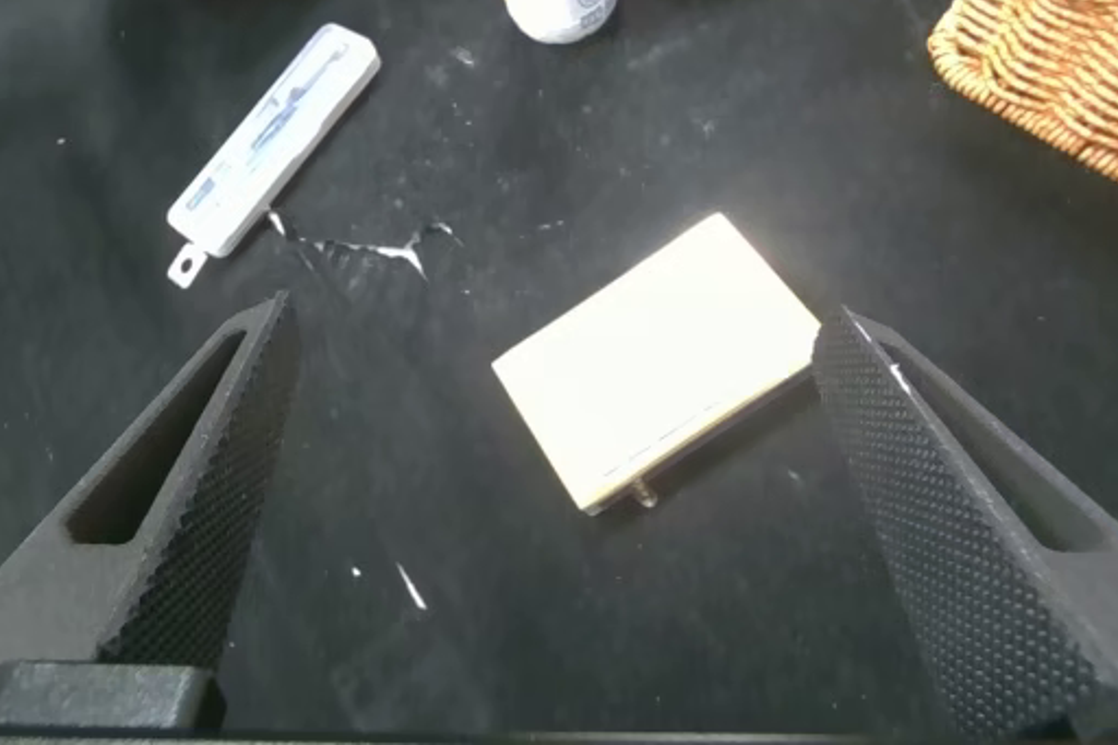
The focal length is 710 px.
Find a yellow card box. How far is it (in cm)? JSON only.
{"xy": [691, 337], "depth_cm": 23.6}
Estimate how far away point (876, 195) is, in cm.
25.0
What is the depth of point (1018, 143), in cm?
24.1
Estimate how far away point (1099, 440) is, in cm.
20.5
